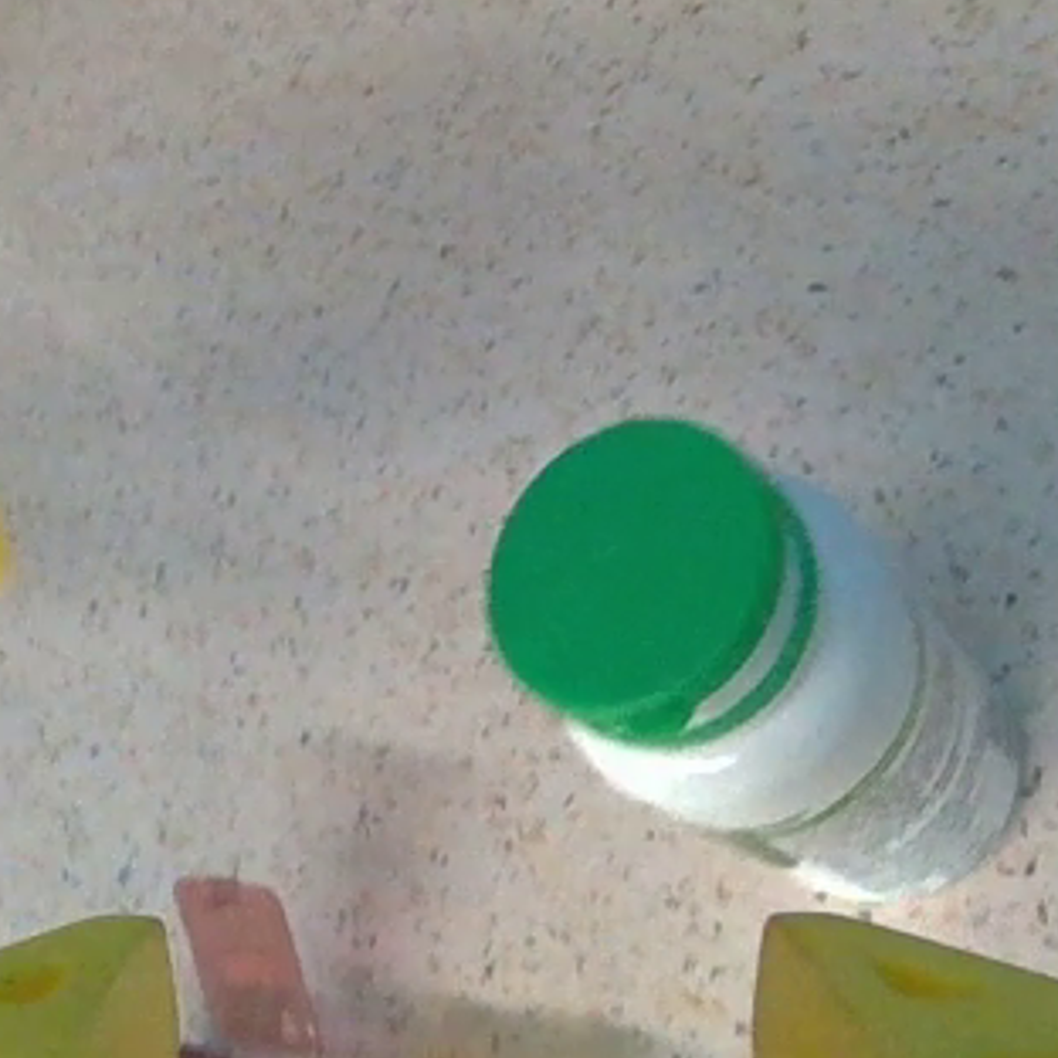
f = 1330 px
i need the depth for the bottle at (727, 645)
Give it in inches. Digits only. 5.9
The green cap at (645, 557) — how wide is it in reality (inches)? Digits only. 1.6
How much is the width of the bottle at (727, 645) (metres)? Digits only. 0.045
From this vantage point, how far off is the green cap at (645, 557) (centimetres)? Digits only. 16.2
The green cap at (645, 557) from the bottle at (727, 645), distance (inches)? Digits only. 0.6
